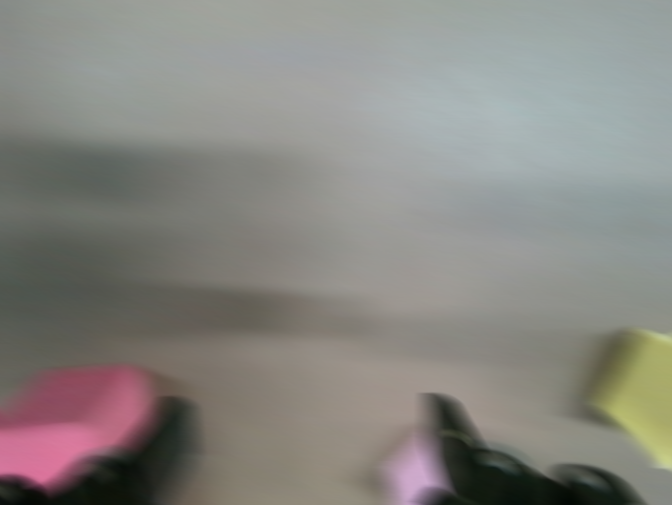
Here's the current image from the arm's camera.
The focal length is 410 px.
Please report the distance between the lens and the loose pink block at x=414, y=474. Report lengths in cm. about 27.6 centimetres
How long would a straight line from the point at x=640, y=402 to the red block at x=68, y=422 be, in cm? about 34.3 centimetres
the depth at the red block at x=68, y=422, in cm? about 21.2 centimetres
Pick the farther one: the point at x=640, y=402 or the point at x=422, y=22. the point at x=640, y=402
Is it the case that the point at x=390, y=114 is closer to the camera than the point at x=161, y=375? yes
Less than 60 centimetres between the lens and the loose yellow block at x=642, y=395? yes
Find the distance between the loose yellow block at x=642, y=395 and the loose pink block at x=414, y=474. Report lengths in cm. about 15.8 centimetres
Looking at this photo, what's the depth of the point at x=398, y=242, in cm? about 25.2 centimetres
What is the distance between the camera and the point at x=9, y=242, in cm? about 24.1 centimetres
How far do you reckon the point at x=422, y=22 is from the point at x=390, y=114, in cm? about 5.1 centimetres
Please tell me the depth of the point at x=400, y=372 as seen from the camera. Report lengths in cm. about 27.6 centimetres
